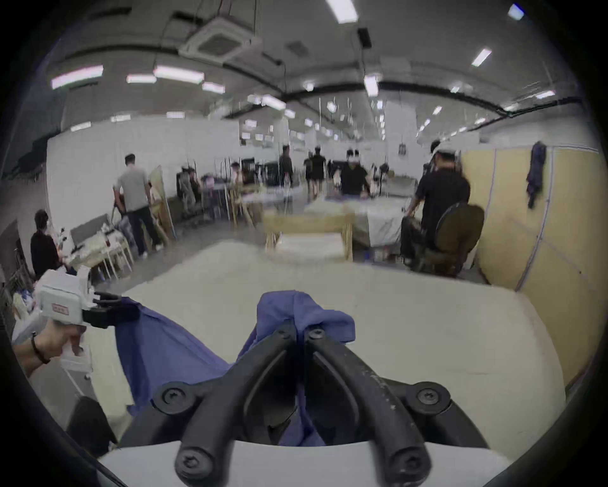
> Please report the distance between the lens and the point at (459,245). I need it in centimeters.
93.5 cm
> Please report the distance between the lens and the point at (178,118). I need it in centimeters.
347.3 cm
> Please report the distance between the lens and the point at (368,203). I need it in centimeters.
216.2 cm
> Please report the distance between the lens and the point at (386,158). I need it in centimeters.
516.5 cm
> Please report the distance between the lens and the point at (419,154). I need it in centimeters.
464.2 cm
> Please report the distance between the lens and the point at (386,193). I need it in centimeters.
549.8 cm
